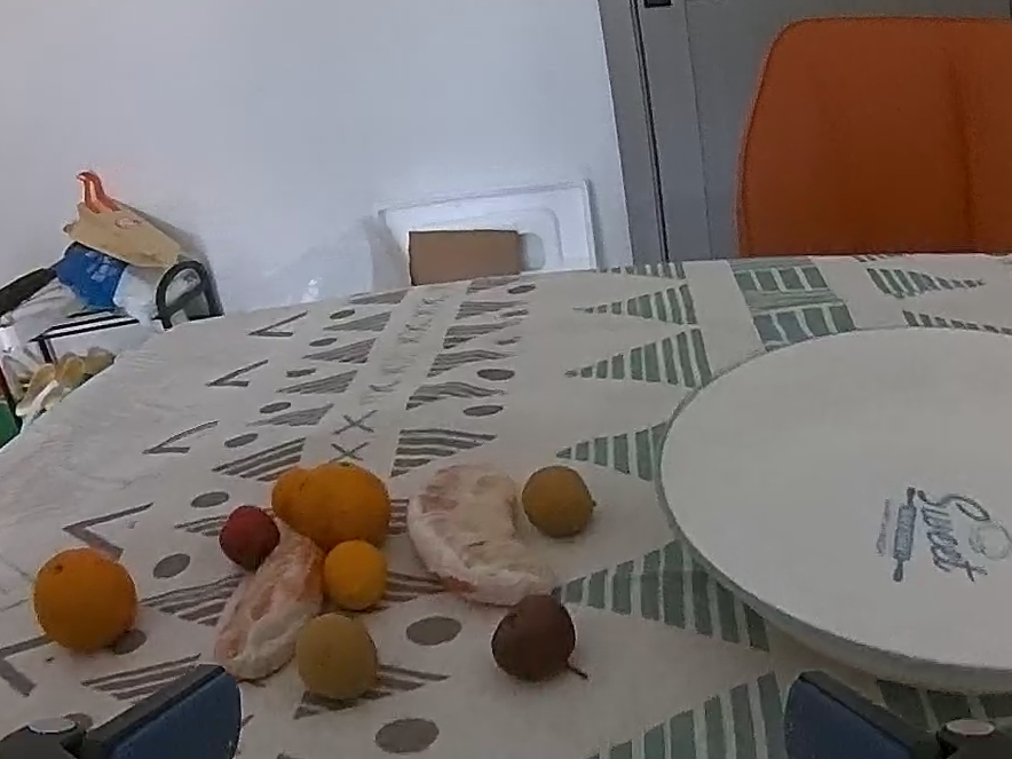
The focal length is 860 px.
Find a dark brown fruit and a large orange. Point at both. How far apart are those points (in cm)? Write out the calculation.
Dark brown fruit: at (536, 639), depth ≈ 25.4 cm
Large orange: at (86, 599), depth ≈ 29.5 cm
Gap in the image plane ≈ 16.9 cm
Depth gap = 29.5 − 25.4 = 4.1 cm
Straight-line distance = √(gap in the image plane² + depth gap²) = √(16.9² + 4.1²) = 17.4 cm
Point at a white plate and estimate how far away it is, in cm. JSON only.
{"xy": [954, 505], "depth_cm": 28.7}
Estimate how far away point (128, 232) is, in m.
1.82
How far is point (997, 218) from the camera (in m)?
0.71
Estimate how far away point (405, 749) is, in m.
0.24
